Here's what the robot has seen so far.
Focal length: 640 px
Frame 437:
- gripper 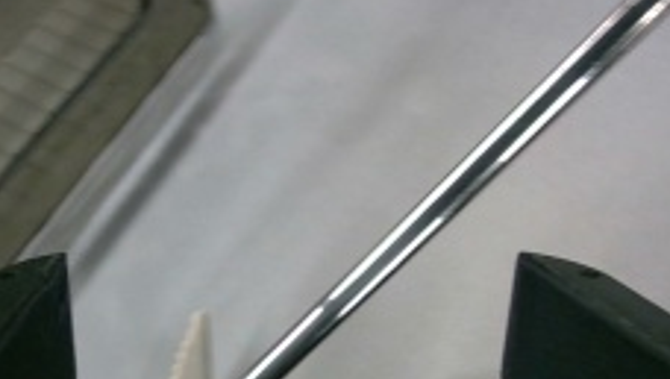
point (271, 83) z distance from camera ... 224mm.
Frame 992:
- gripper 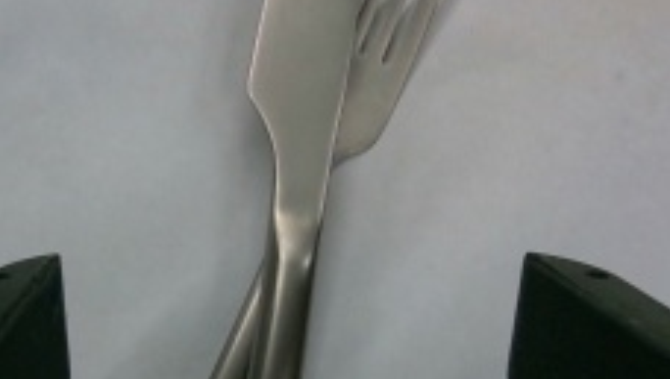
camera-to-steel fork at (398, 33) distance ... 162mm.
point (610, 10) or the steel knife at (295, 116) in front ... The steel knife at (295, 116).
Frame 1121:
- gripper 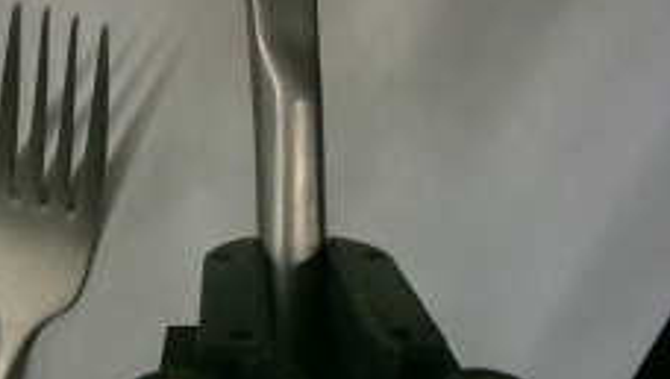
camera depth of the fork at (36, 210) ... 128mm.
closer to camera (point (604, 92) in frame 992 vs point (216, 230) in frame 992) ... Point (216, 230) in frame 992.
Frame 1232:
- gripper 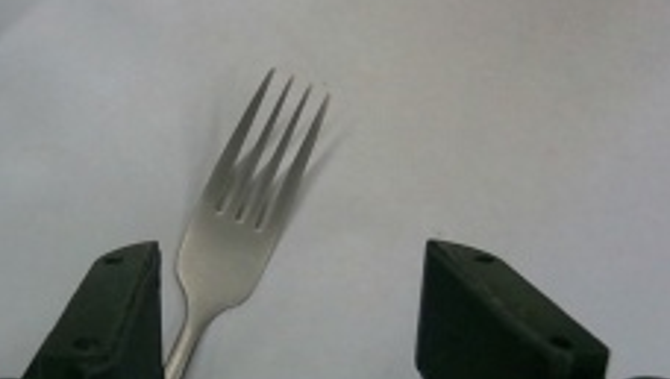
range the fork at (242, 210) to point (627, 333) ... 121mm.
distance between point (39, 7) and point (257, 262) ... 97mm.
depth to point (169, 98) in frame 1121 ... 138mm.
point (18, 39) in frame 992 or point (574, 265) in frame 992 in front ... Point (574, 265) in frame 992.
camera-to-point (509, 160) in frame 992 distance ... 161mm.
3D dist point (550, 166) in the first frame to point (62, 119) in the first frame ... 147mm.
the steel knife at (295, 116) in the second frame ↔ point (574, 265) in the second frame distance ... 65mm.
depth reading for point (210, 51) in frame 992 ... 154mm.
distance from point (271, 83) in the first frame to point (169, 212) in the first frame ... 59mm.
